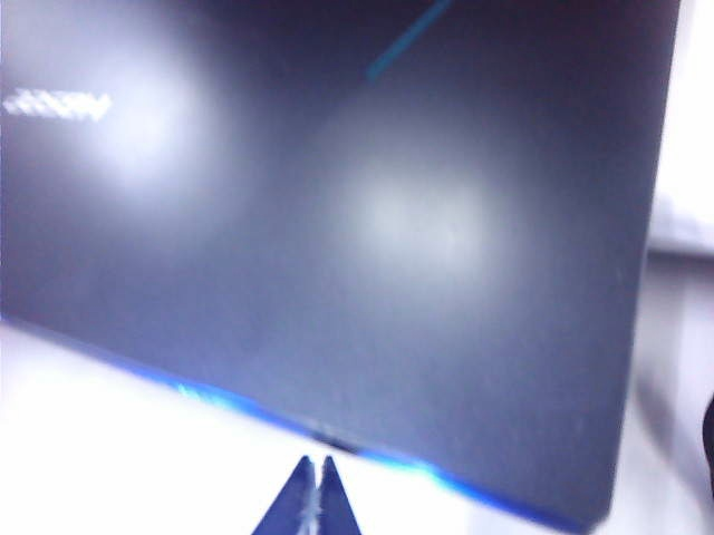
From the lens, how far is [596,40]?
0.444 ft

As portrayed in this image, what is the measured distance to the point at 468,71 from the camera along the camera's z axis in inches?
5.45

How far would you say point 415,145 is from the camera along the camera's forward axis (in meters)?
0.127

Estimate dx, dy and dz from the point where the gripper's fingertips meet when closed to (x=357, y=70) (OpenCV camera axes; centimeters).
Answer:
(0.7, -9.4, 5.3)

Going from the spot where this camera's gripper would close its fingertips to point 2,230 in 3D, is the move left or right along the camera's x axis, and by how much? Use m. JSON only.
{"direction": "left", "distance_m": 0.093}

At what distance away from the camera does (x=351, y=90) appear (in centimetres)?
14.4

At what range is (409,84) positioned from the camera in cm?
14.1

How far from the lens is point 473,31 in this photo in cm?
14.8

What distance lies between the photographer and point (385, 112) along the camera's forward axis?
136 millimetres

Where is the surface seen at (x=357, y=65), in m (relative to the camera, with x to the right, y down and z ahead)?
(-0.002, -0.059, 0.150)

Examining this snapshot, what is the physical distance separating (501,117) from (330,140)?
1.73 inches

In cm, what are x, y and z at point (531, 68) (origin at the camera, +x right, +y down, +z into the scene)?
(4.4, -5.2, 13.4)

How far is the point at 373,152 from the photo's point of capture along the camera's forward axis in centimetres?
12.9

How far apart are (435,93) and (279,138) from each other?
44mm

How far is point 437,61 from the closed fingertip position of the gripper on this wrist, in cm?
11.0

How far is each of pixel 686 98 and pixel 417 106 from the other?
0.071m

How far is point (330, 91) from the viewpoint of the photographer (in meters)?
0.146

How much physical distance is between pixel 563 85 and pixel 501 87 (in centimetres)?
1.5

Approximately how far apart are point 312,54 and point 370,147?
48 millimetres

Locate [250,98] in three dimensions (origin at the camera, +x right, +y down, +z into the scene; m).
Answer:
(-0.034, -0.050, 0.152)

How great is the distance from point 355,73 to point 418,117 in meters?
0.029
